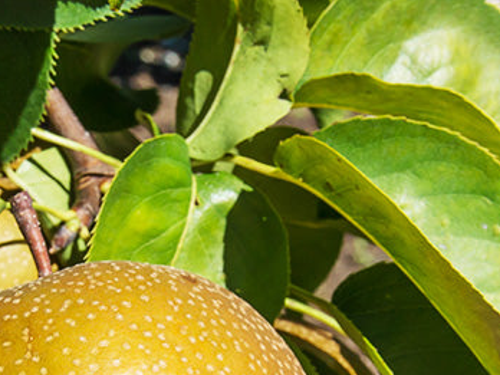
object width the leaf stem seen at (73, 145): 0.2 cm
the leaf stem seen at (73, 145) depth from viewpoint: 35.4 cm
